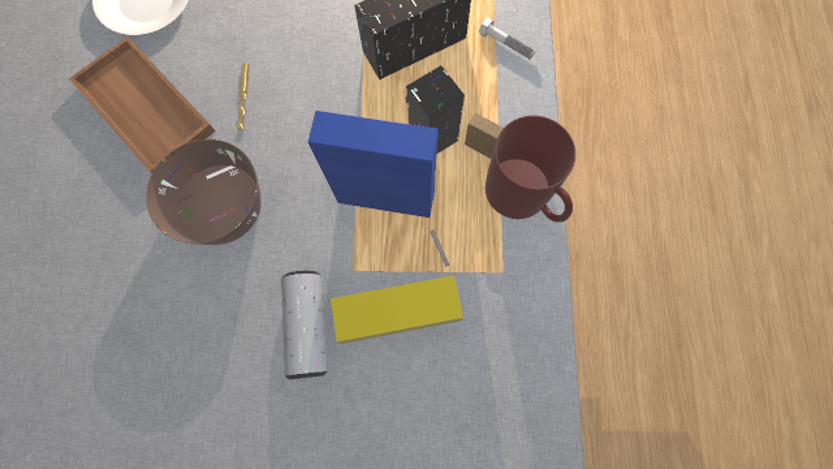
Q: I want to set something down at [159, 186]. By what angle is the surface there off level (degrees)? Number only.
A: 78
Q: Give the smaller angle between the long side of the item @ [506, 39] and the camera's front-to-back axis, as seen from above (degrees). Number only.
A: 50
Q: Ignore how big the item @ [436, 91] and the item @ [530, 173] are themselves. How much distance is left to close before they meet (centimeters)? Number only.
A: 6.5
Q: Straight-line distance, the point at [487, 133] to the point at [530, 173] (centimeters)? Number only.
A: 9.8
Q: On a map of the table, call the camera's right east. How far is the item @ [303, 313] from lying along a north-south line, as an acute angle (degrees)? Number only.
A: 3
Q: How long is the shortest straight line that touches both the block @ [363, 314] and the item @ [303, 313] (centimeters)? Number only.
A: 1.3
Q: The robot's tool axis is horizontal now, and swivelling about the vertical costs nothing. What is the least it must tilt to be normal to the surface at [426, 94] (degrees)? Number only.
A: 90
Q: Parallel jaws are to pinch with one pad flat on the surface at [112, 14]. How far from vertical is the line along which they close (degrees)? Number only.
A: 23
